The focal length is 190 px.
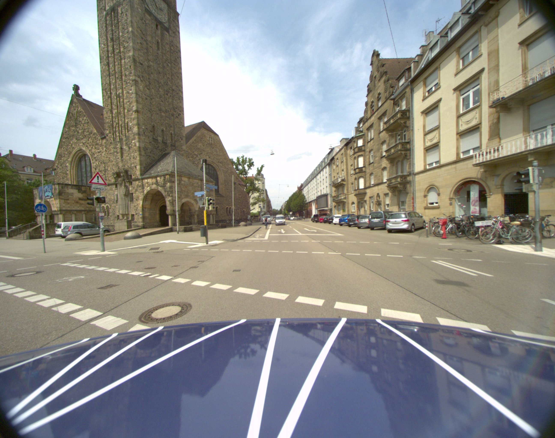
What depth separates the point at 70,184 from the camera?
25.6 m

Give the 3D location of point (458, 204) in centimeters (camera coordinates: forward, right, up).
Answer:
(1673, 1547, 141)

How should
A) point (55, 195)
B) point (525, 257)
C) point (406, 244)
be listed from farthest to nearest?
point (55, 195) > point (406, 244) > point (525, 257)

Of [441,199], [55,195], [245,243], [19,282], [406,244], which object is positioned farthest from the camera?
[55,195]

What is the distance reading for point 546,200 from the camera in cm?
1093

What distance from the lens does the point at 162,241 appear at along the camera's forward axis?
50.1ft

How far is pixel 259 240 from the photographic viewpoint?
15.0 metres

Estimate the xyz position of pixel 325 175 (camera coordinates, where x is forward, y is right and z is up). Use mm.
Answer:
(58155, 14051, 13588)

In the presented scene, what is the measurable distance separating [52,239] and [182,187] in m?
15.6

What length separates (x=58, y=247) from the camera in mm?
14985

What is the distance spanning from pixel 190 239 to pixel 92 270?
9026 millimetres

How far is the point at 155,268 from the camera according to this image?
285 inches

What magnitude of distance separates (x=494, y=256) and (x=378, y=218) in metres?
11.2

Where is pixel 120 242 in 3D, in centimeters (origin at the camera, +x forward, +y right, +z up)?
(1594, -1297, -175)

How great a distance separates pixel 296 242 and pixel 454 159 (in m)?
15.7

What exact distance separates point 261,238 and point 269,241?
6.79 ft

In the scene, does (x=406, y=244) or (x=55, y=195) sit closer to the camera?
(x=406, y=244)

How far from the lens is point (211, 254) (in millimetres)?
9845

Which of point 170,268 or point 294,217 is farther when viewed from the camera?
point 294,217

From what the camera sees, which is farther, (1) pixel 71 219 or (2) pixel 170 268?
(1) pixel 71 219

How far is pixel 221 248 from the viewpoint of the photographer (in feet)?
39.9

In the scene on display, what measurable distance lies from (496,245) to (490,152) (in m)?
9.20

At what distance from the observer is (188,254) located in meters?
10.3
